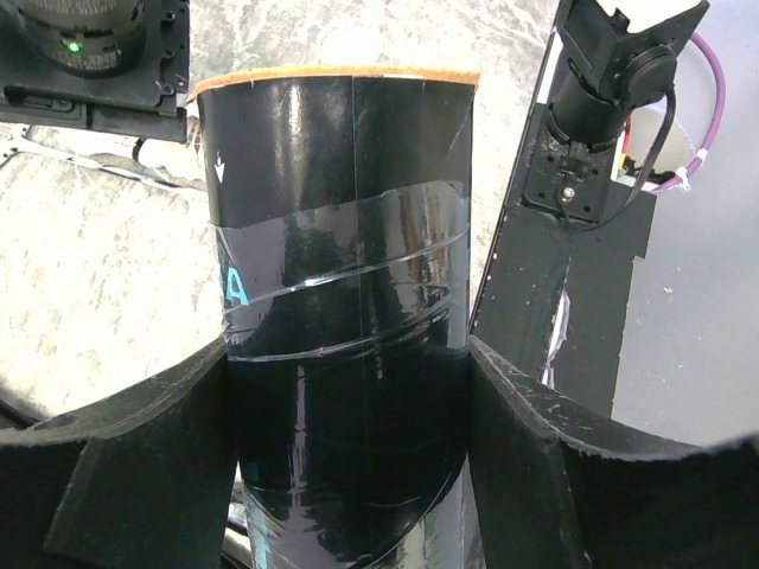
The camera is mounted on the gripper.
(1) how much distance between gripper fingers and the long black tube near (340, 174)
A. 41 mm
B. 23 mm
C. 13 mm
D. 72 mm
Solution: D
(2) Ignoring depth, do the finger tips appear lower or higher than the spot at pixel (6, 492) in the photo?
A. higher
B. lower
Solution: A
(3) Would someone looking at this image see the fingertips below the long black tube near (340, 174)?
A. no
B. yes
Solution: B
